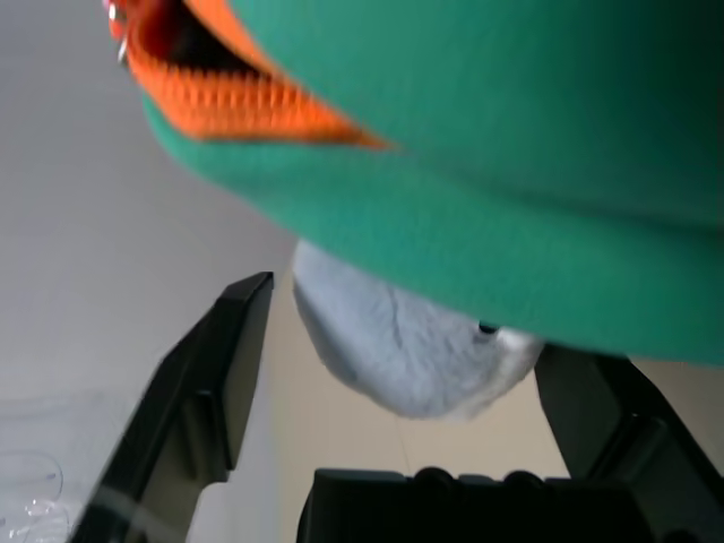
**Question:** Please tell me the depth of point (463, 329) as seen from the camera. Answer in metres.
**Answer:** Close to 0.099 metres.

